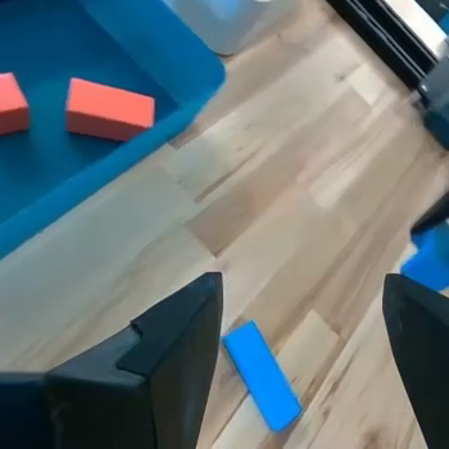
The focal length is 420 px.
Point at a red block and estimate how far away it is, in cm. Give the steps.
Location: (110, 113)
Edges: (106, 137), (114, 88)
Size in pixels = sqrt((114 - 106)^2 + (137 - 88)^2) = 50 px
Real size: about 3.8 cm
Depth = focal length * real size / size in pixels = 420 * 3.8 / 50 = 31.9 cm
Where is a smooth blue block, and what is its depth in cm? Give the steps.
Location: (250, 353)
Edges: (237, 330), (289, 424)
Size in pixels = sqrt((289 - 237)^2 + (424 - 330)^2) = 107 px
Real size: about 7.7 cm
Depth = focal length * real size / size in pixels = 420 * 7.7 / 107 = 30.2 cm
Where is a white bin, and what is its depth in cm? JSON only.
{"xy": [231, 18], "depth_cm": 37.4}
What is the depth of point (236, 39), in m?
0.40
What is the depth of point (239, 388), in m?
0.30
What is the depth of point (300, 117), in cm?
44.0
